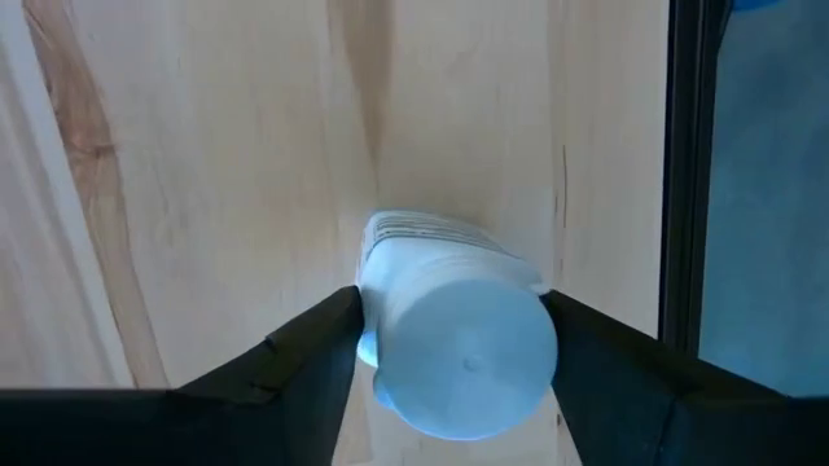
Prompt: If the wrist camera rolled 180 degrees about its lens axis, on which side of the white-capped bottle at (452, 338) would the black frame rail at (684, 194) appear, right or left?
Response: Left

Prompt: With left and right reversed by mistake, which of the black frame rail at (684, 194) or the white-capped bottle at (452, 338) would be picked as 'the one on the right'?
Response: The white-capped bottle

Prompt: If y grows downward from the top of the photo, does the black frame rail at (684, 194) have a smaller y than the white-capped bottle at (452, 338)?
Response: Yes

Prompt: If a torch held at the camera lights two identical objects, which ends up lit more strongly, the black frame rail at (684, 194) or the white-capped bottle at (452, 338)?
Response: The white-capped bottle

Prompt: If the black frame rail at (684, 194) and the white-capped bottle at (452, 338) were towed in a line straight toward the camera, would the white-capped bottle at (452, 338) be in front?
Response: Yes

